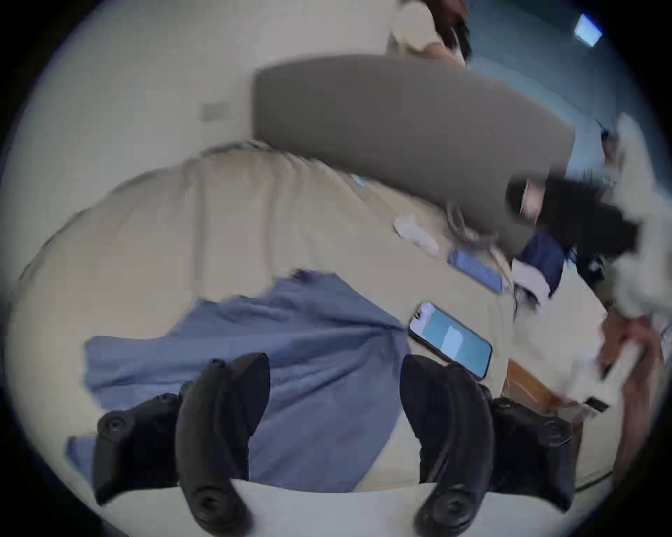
The point at <274, 331> is at a depth of 10 inches.
The point at <397, 313> is at a depth of 12 inches.
The point at <483, 322> is at a depth of 12 inches.
The blue short-sleeved shirt at pixel <291, 348> is at a depth of 9 inches.
The point at <197, 331> is at a depth of 9 inches.
The point at <418, 221> is at a depth of 21 inches.
